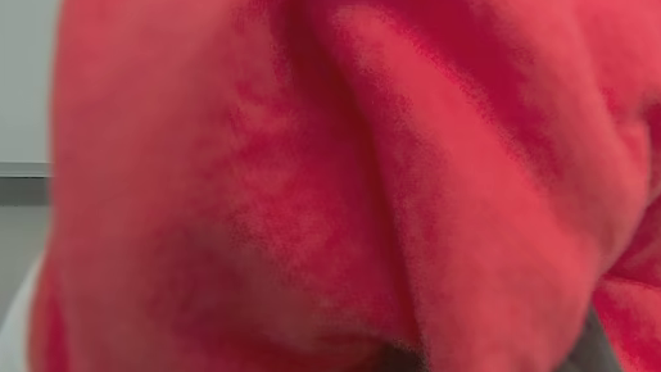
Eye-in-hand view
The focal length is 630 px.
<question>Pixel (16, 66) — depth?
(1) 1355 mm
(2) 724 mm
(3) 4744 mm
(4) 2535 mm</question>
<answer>2</answer>
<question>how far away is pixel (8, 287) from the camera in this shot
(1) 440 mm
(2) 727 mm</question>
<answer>2</answer>
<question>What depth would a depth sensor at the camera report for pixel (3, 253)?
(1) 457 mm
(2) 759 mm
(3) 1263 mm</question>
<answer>2</answer>
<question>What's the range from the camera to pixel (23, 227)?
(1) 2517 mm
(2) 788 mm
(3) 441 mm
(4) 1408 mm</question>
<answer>2</answer>
